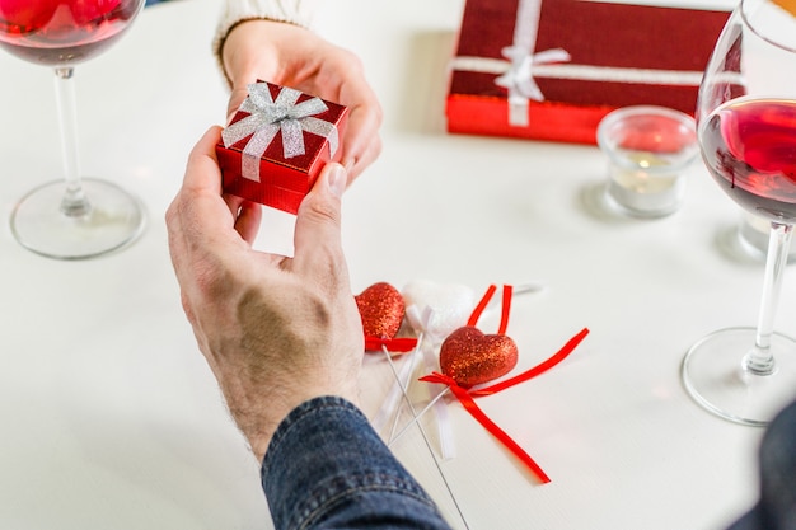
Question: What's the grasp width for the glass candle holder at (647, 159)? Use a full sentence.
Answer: The physical width of the glass candle holder at (647, 159) comes out to 6.3 cm.

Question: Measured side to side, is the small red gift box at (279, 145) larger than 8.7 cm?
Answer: nope

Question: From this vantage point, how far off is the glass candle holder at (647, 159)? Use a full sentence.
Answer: In this image, the depth of the glass candle holder at (647, 159) is roughly 92.9 cm.

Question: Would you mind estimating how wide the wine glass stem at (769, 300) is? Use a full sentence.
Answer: To fit around the wine glass stem at (769, 300), the fingers should spread 0.7 cm.

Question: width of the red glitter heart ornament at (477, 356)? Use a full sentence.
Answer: Width-wise, the red glitter heart ornament at (477, 356) comes in at 3.8 cm.

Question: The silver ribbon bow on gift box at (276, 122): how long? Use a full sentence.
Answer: The actual length of the silver ribbon bow on gift box at (276, 122) is close to 5.3 cm.

